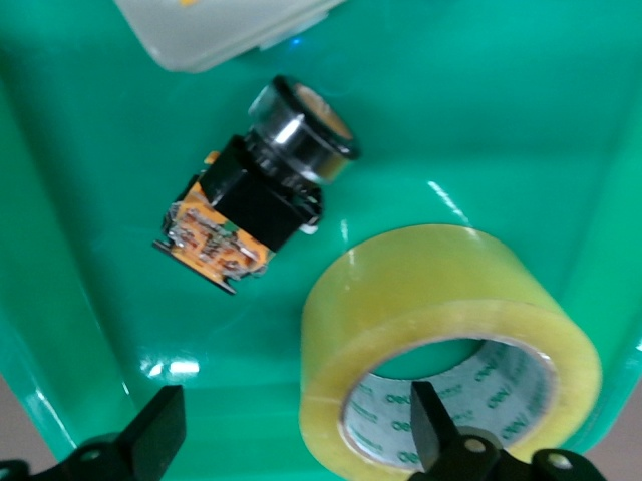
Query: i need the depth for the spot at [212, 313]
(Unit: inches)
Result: 6.9 in
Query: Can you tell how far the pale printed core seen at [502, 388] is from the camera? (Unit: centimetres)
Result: 17.6 cm
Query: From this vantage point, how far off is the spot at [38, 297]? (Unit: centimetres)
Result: 14.6 cm
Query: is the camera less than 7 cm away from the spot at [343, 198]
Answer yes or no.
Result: no
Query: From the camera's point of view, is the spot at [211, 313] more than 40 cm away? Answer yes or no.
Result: no
